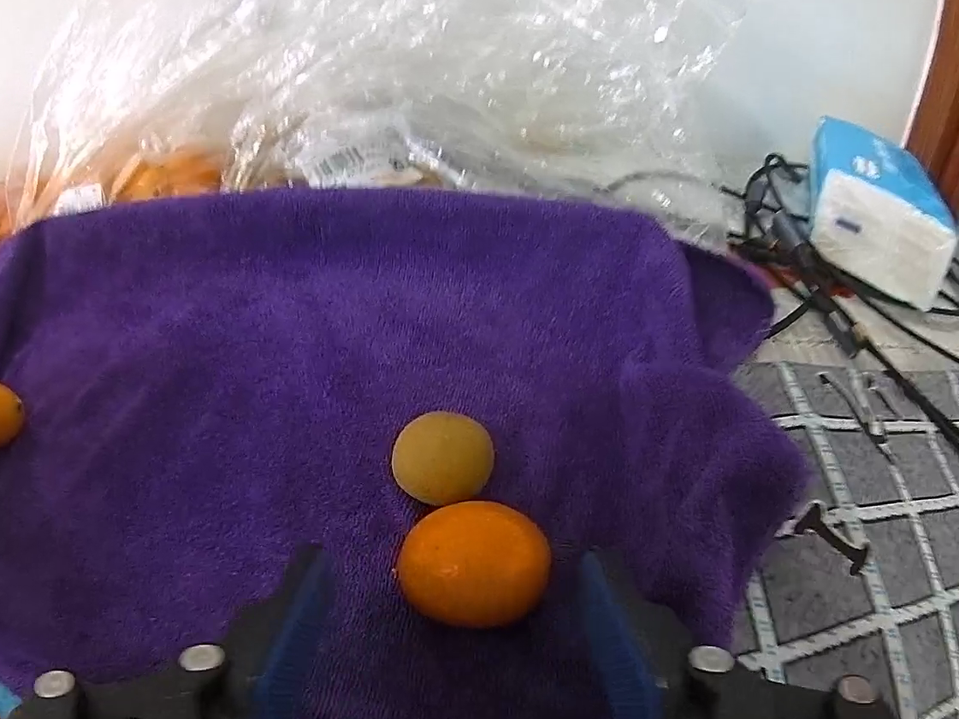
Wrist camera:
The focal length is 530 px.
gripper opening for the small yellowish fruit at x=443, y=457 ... 3 centimeters
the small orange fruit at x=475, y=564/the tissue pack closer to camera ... the small orange fruit
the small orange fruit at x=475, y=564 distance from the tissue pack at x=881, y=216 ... 27 centimeters
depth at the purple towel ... 20 centimeters
